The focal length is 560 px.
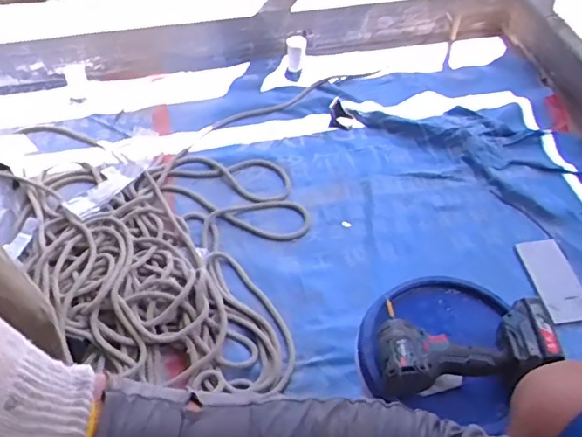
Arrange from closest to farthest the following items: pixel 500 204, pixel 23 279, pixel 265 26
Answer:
pixel 23 279, pixel 500 204, pixel 265 26

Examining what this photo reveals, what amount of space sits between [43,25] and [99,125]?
1.286ft

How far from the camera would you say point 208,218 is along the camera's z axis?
130.1cm

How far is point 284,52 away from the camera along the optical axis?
1.684m

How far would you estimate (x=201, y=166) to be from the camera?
1.399 meters

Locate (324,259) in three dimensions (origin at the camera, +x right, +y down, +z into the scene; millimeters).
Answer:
(72, 88, 1217)

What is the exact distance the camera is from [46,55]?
5.253 feet

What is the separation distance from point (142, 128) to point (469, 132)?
835mm

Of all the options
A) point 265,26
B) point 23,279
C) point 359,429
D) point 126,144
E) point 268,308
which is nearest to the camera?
point 359,429

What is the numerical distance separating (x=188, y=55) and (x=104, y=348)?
93.4cm

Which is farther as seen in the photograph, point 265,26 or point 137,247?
point 265,26

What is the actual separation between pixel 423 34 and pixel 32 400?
5.552 feet

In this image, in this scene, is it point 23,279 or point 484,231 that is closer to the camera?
point 23,279

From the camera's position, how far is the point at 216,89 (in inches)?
62.12

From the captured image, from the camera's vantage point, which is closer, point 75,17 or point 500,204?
point 500,204

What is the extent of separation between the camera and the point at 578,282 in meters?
1.107

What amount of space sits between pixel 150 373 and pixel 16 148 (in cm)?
77.6

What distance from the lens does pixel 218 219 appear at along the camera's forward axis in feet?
4.244

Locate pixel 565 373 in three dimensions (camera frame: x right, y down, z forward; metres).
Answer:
(0.250, 0.141, 0.507)

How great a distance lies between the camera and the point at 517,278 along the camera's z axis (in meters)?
1.145

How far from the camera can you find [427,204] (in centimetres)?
129.1

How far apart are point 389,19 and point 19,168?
1.109 metres

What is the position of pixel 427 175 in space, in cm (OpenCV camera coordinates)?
(32.9, -10.4, 134.3)
